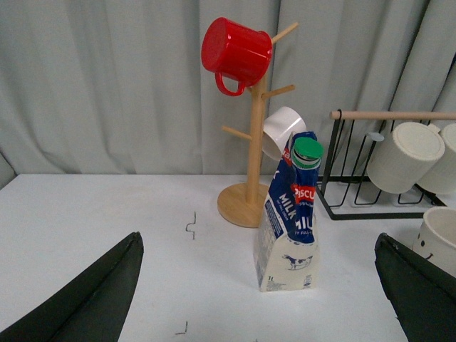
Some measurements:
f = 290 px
In this wrist-cam shot, is the cup seen at x=286, y=121 on the left or the right side of the fingers?
=> right
What is the forward (approach-axis) distance from the jaw tips to the red mug seen at x=236, y=51, in m? Leave out the unit.
=> 0.298
Is the pointing axis of your fingers within 0.012 m of the red mug seen at x=236, y=51?
=> no
Give the along-axis distance from the fingertip plane to the cup seen at x=286, y=121. [m] Leave out the unit.
=> 0.368
remaining TCP advance to the wooden mug tree seen at x=241, y=201, in m? Leave out the unit.
=> 0.355
